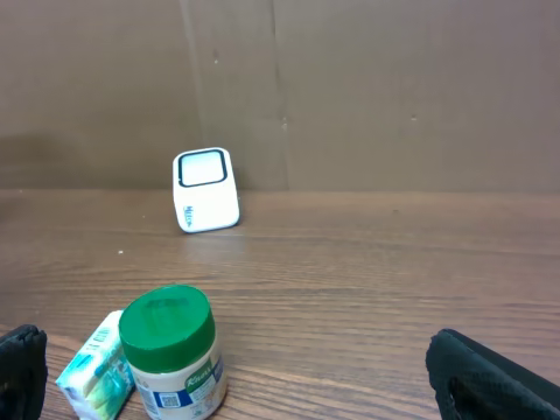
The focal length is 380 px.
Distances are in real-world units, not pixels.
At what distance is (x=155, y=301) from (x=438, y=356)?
8.91 inches

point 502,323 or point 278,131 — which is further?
point 278,131

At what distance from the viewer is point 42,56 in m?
0.667

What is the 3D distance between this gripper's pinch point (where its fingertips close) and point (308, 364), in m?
0.247

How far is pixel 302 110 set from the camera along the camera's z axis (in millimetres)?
594

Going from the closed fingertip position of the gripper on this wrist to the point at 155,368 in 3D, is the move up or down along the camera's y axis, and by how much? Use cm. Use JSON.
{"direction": "down", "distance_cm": 6.9}

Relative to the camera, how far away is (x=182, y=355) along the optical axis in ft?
0.790

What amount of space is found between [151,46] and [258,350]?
51.9 centimetres

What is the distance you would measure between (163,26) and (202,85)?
0.109 meters

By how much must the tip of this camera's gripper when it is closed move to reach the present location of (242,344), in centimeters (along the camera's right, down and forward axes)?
(-2.7, 8.8, 24.9)

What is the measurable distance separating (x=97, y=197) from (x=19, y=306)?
32.9 cm

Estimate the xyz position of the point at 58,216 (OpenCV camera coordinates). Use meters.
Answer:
(-0.396, 0.012, 0.645)

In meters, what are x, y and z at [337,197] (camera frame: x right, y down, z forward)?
(0.090, -0.020, 0.612)

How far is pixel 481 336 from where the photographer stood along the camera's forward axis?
1.099 feet

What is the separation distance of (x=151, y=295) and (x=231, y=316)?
11.5 centimetres

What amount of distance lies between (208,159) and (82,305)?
0.276 metres

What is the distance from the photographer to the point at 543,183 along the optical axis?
55.9 centimetres

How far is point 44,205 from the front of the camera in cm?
69.9

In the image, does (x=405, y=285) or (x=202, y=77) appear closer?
(x=405, y=285)

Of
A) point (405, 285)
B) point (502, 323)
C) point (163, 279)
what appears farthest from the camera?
point (163, 279)

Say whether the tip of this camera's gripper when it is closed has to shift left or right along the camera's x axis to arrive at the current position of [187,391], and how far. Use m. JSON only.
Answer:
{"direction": "left", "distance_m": 0.055}

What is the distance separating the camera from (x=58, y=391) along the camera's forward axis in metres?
0.308

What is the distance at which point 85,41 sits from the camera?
0.632 meters

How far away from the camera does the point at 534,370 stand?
301 mm

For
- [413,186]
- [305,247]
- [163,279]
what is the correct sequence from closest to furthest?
[163,279] < [305,247] < [413,186]

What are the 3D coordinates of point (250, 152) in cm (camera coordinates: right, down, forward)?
(-5.2, -9.9, 64.7)

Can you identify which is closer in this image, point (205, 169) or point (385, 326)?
point (385, 326)
